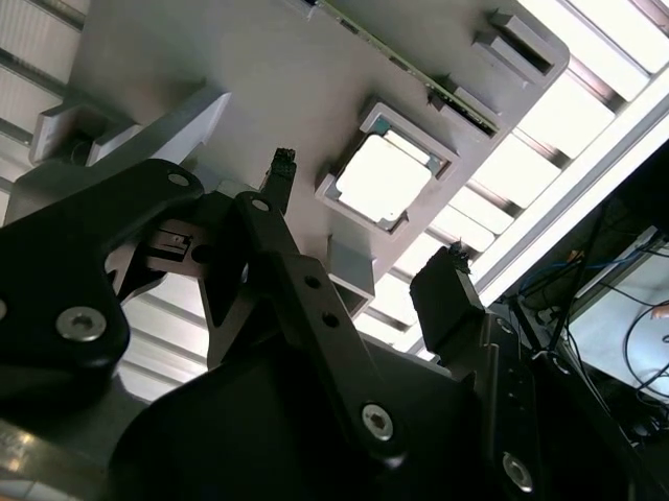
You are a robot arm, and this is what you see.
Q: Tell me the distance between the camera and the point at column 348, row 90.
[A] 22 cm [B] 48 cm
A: [A] 22 cm
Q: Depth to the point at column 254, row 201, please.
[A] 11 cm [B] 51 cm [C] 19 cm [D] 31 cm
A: [A] 11 cm
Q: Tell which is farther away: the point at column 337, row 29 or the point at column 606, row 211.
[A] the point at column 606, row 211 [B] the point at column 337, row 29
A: [A] the point at column 606, row 211
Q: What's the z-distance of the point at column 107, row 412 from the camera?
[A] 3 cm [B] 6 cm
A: [B] 6 cm
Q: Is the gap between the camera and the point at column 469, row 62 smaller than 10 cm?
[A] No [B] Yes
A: [A] No
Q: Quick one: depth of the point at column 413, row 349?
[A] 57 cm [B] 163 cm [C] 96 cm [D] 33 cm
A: [D] 33 cm
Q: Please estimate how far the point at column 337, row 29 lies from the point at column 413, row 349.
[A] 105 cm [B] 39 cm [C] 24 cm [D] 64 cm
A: [C] 24 cm
